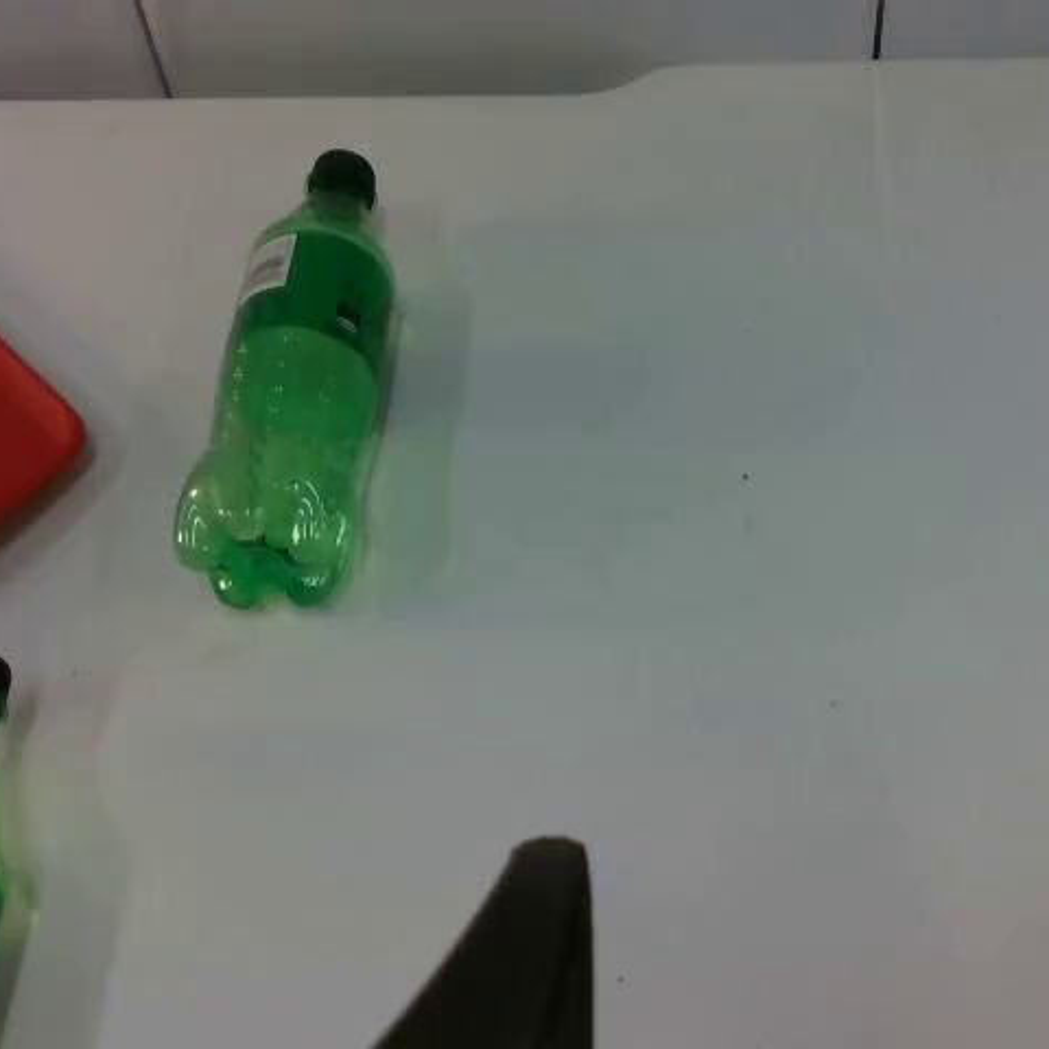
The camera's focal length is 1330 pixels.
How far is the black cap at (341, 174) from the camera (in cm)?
58.2
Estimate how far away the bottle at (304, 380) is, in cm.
49.6
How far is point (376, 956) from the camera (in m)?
0.408
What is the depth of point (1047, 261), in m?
0.608
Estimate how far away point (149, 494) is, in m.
0.535
